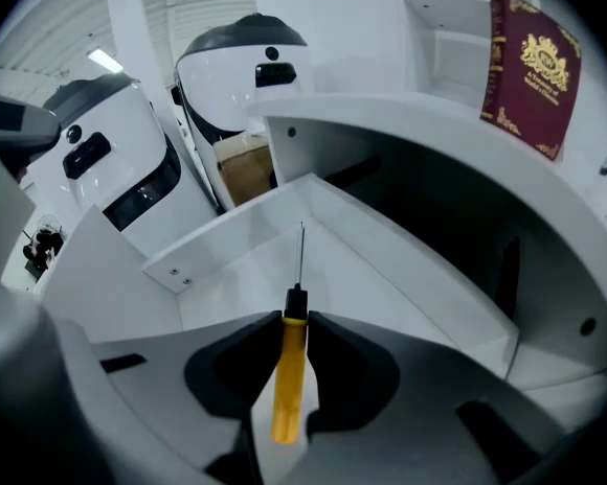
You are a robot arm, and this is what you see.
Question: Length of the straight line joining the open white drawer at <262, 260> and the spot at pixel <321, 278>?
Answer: 9.8 cm.

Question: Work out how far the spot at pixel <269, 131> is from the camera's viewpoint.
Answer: 18.8 cm.

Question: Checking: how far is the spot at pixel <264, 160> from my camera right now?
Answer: 31.7 cm.

